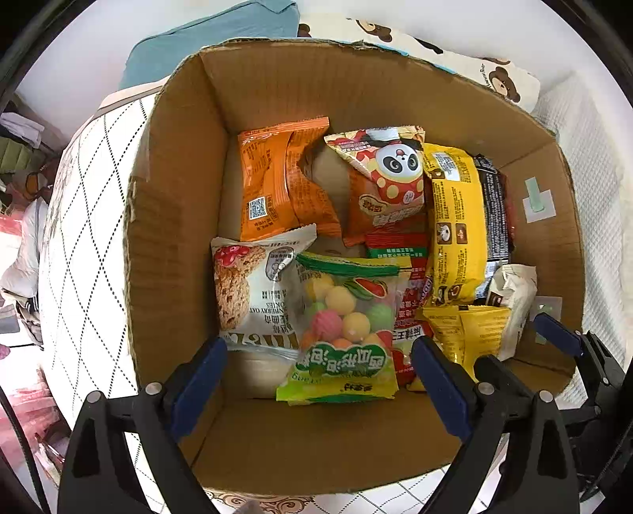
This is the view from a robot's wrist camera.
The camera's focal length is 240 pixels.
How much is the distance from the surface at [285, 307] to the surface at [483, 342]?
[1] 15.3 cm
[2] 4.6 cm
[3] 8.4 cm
[1] 15.3 cm
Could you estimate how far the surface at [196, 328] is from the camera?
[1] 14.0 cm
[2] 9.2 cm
[1] 14.0 cm
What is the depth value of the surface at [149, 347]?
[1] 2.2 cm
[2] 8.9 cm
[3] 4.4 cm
[2] 8.9 cm
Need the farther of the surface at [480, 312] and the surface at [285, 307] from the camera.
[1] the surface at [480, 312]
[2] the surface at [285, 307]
[1] the surface at [480, 312]
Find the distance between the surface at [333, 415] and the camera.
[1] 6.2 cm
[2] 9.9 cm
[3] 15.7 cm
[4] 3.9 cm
[3] 15.7 cm
